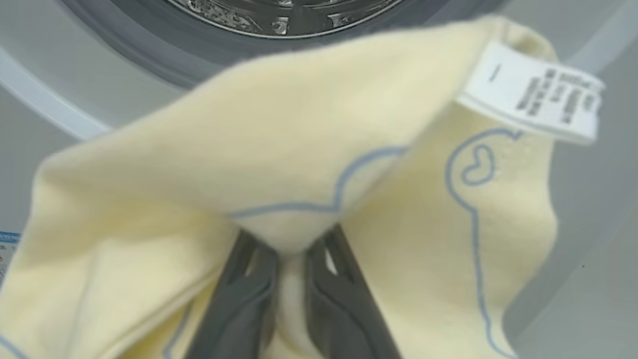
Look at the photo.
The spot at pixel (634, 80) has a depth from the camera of 12 in.
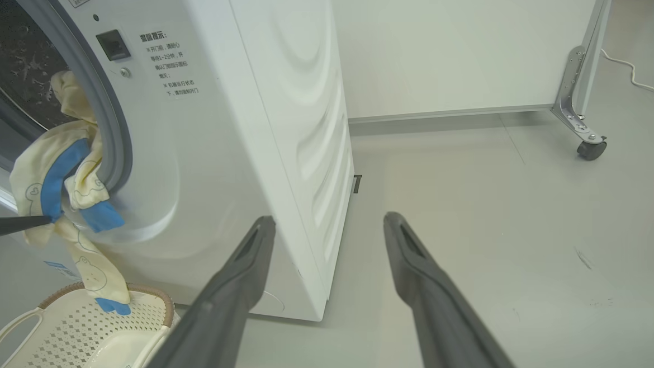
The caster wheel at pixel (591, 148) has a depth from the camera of 24 in.
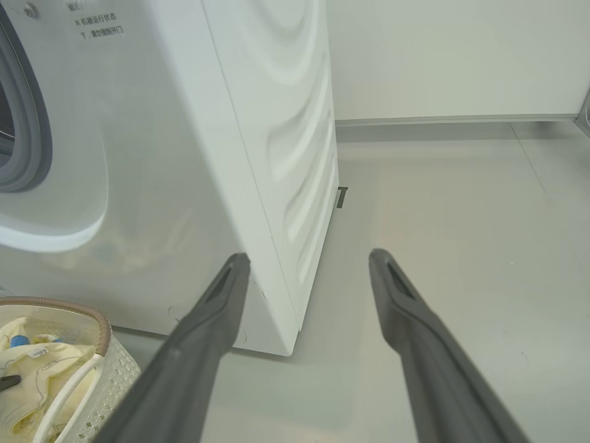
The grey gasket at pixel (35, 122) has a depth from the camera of 10 in.
